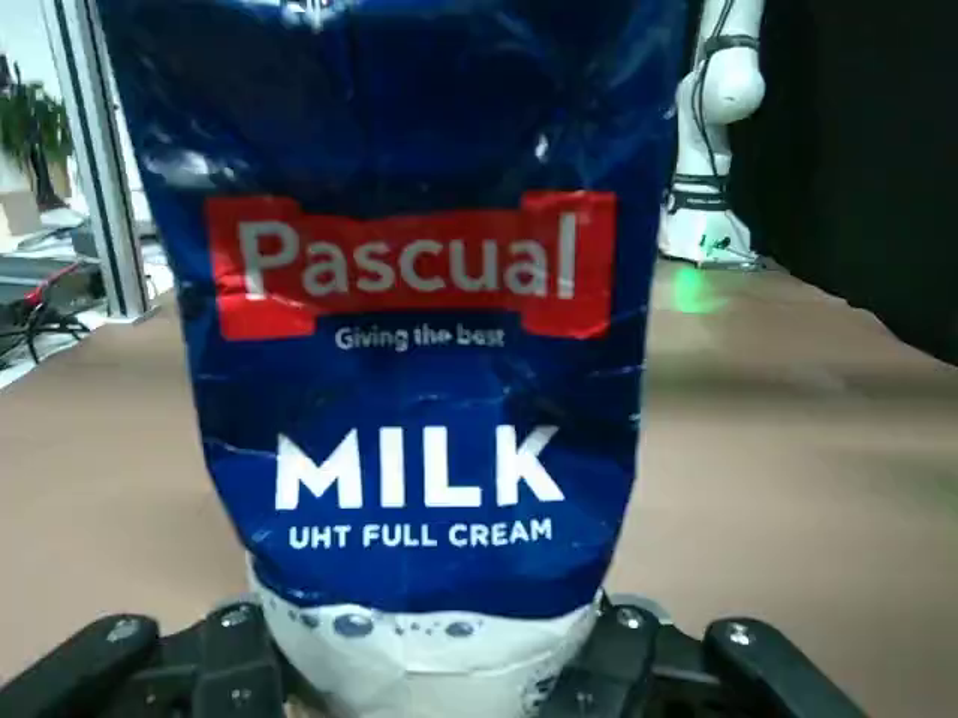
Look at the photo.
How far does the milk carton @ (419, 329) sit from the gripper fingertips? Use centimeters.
9.9
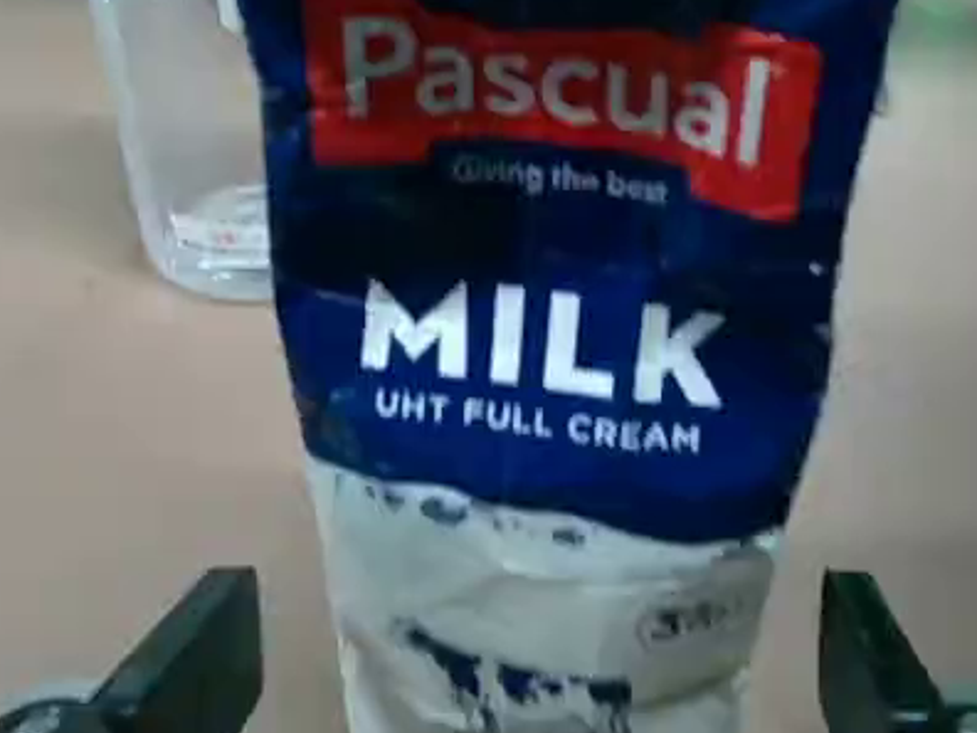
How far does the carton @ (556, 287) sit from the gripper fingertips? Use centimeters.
6.5
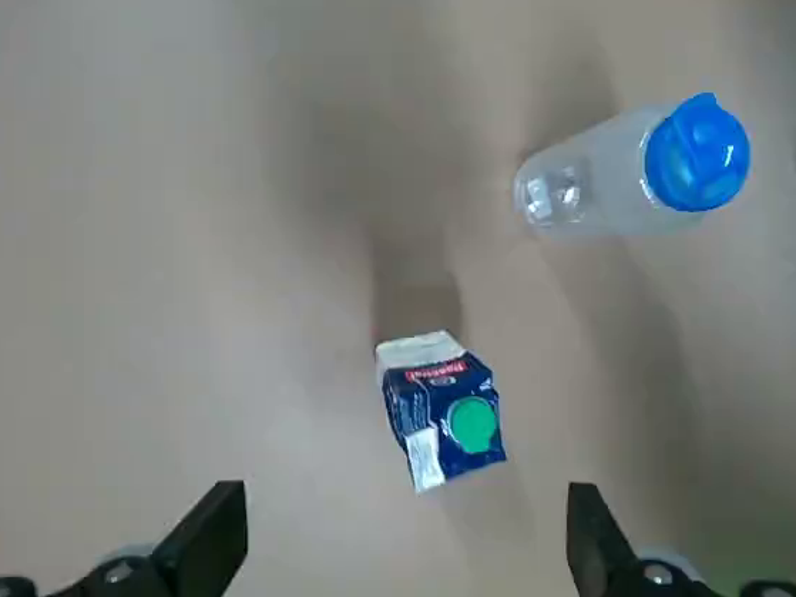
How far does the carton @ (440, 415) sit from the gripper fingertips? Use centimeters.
21.2
